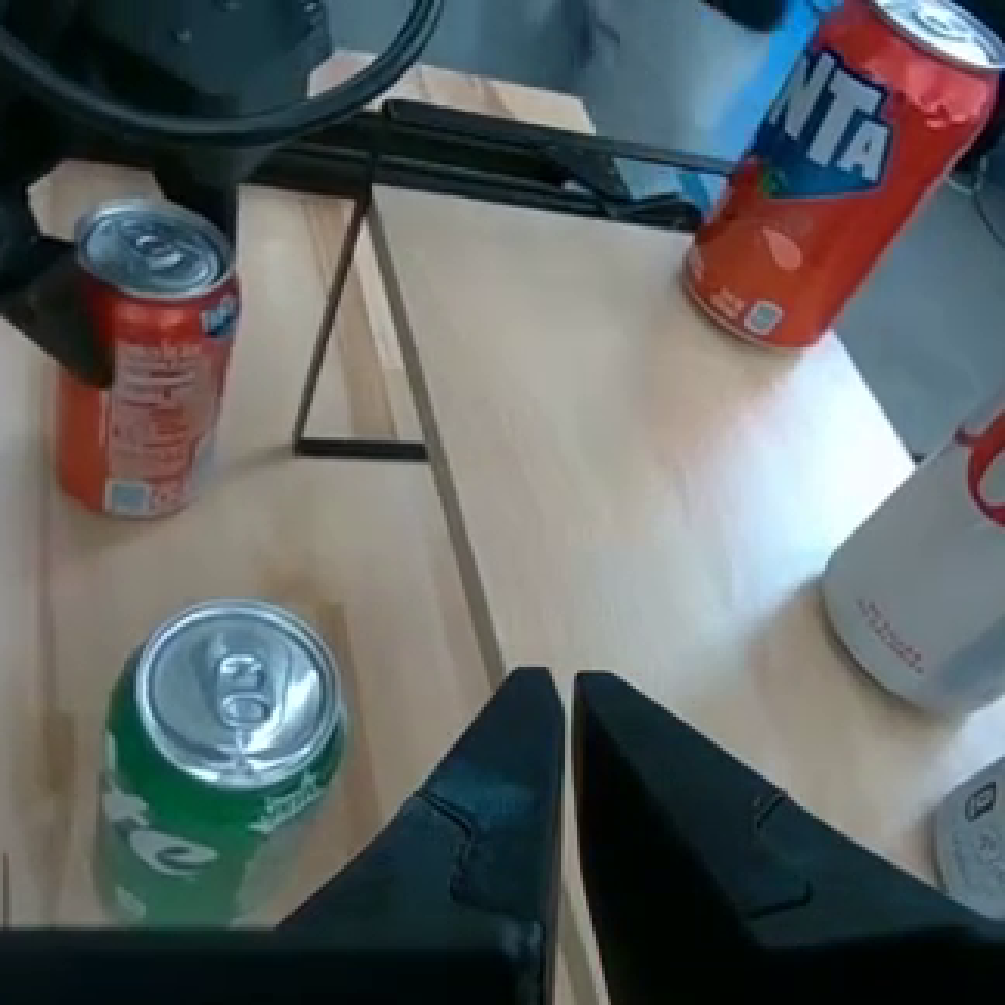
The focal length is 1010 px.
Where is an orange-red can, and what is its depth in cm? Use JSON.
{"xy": [879, 113], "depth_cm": 32.1}
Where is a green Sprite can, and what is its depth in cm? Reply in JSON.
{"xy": [224, 727], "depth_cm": 25.3}
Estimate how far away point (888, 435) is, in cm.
39.3
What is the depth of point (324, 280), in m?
0.567
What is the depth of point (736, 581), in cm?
31.5
